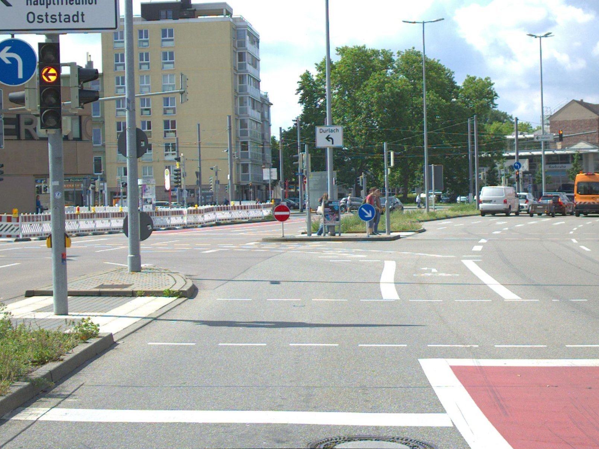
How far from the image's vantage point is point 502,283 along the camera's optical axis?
22697 mm

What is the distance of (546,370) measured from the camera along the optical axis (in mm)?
11263

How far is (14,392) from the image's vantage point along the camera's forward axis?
351 inches

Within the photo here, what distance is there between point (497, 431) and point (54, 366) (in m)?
4.09

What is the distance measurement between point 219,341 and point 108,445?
576 cm

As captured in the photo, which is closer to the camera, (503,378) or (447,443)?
(447,443)

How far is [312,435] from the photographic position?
26.8 ft

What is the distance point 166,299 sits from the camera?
61.5ft

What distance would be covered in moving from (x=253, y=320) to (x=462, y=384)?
585cm

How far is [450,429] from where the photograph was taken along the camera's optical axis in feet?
27.6

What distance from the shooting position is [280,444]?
788 centimetres

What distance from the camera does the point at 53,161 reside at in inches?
2659

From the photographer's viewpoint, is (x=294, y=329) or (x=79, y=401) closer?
(x=79, y=401)

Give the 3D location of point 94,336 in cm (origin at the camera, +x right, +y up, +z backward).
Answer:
(-204, -111, -1277)

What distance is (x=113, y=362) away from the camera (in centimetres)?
1175

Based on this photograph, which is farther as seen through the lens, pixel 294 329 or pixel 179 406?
pixel 294 329

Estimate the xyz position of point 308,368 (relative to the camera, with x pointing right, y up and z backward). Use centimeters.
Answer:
(8, -127, -1133)

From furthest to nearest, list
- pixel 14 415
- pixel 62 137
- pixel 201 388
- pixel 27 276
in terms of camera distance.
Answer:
1. pixel 62 137
2. pixel 27 276
3. pixel 201 388
4. pixel 14 415

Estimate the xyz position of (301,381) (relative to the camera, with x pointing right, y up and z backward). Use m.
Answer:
(0.02, -1.29, -10.59)

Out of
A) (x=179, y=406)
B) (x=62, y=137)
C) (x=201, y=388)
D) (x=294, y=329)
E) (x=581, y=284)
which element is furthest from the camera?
(x=62, y=137)

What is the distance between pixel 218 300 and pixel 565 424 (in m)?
10.9

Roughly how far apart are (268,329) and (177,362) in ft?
11.0

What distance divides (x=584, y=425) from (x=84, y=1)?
967cm
